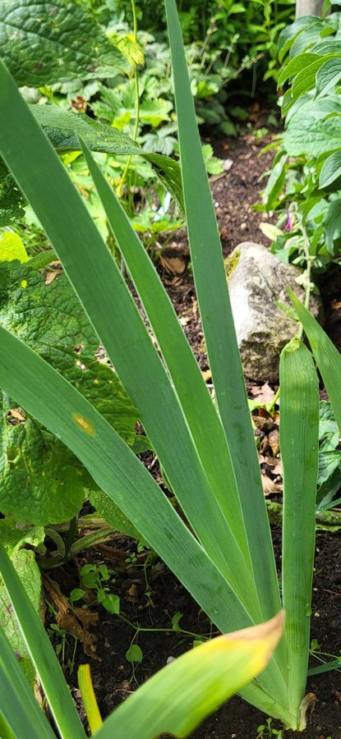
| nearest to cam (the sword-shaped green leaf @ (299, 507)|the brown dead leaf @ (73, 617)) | The sword-shaped green leaf. |
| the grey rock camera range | 1.56 m. |
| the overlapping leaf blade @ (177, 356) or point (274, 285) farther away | Point (274, 285). |
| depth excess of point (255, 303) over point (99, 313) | 0.78 m. |
